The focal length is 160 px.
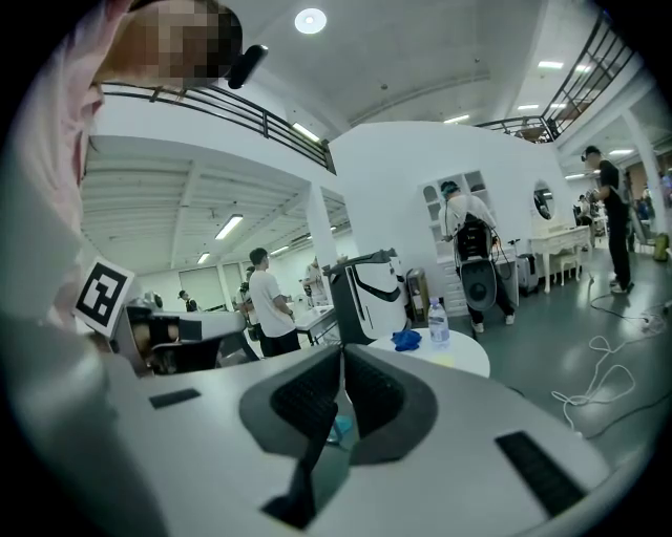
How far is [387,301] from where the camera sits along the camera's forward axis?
1404 millimetres

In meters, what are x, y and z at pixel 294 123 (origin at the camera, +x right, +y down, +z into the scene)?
(-1.483, -4.360, 3.708)

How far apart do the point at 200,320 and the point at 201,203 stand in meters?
2.956

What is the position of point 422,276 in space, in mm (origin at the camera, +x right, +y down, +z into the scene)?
(1092, 139, 2040)

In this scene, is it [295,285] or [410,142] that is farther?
[295,285]

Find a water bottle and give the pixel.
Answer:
(438, 323)

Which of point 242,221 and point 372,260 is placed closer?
point 372,260

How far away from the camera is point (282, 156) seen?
1736 millimetres

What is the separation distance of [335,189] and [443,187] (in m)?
1.861

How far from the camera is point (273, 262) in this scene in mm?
6150

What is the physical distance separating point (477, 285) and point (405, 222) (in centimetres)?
148.6

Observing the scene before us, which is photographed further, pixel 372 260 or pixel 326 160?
pixel 326 160

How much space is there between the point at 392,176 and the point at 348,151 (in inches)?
42.80

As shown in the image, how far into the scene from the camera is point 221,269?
15.573 feet

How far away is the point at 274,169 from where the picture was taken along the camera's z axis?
1.611m

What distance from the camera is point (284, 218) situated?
12.002ft

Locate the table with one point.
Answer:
[462, 357]

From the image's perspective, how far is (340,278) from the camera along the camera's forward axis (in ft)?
5.098

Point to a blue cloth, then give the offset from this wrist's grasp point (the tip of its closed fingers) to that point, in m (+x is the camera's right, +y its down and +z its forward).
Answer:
[408, 339], offset (0.262, 0.232, 0.451)

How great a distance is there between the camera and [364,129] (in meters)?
2.422
